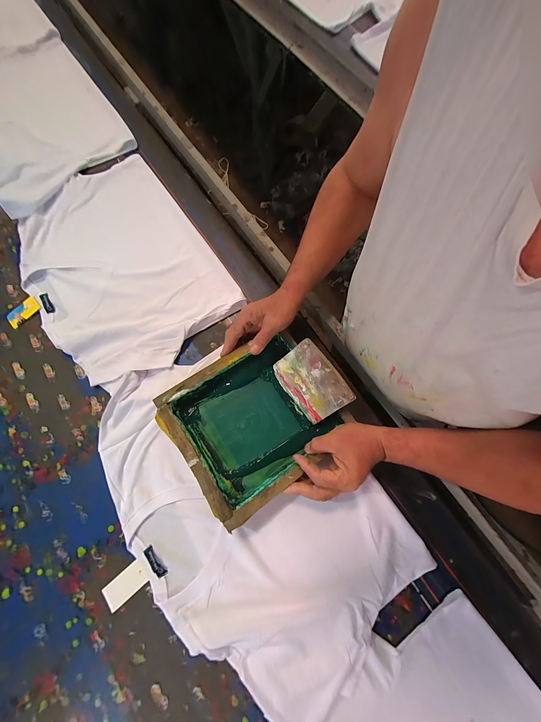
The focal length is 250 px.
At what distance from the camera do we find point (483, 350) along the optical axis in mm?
248

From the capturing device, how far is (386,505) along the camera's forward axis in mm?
439

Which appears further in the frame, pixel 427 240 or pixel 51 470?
pixel 51 470

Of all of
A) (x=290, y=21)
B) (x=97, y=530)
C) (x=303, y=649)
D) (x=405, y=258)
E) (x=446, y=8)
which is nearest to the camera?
(x=446, y=8)

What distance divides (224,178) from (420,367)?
1.947m

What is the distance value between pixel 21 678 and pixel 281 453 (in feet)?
1.704

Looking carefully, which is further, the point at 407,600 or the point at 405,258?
the point at 407,600

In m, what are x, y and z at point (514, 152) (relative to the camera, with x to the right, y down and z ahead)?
(0.163, -0.140, 0.168)

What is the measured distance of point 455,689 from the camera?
370mm

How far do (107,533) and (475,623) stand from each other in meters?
0.607

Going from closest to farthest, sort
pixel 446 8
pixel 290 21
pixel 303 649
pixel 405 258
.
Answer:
pixel 446 8 < pixel 405 258 < pixel 303 649 < pixel 290 21

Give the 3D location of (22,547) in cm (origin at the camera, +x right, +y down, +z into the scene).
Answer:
(-42.3, 31.8, 42.8)

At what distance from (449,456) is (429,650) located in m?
0.309

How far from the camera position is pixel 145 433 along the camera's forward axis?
1.509 feet

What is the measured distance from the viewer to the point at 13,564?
1.383ft

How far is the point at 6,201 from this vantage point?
0.545 metres

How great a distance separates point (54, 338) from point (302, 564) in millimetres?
617

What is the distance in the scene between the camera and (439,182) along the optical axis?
0.723ft

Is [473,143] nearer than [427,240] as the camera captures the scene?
Yes

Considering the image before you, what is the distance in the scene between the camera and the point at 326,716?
14.07 inches

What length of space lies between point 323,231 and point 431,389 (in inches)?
11.56

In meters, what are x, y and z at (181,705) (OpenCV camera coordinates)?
(-0.132, 0.512, 0.374)

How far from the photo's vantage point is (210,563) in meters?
0.417
